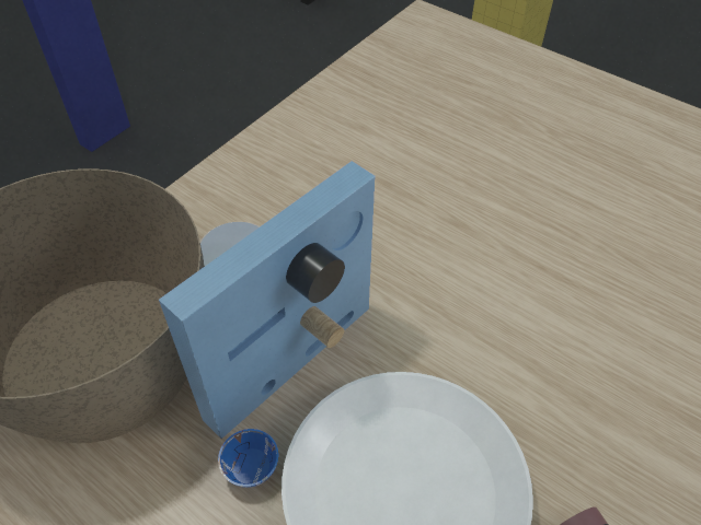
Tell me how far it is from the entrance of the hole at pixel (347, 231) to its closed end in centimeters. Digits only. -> 0.4
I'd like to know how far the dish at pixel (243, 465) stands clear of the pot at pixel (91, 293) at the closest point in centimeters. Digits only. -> 6.7
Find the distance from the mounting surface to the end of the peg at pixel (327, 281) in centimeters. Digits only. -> 2.6
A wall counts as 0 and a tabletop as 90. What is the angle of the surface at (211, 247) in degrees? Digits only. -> 90
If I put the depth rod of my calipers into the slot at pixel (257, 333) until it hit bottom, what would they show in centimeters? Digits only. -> 0.7
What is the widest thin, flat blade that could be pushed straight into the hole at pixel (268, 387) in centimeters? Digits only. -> 1.9
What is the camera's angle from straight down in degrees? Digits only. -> 39
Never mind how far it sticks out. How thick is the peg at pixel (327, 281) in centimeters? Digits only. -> 4.2
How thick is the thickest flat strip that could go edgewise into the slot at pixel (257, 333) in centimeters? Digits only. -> 1.4
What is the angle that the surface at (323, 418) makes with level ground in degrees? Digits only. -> 37
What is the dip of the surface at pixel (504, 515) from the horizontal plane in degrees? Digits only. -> 33
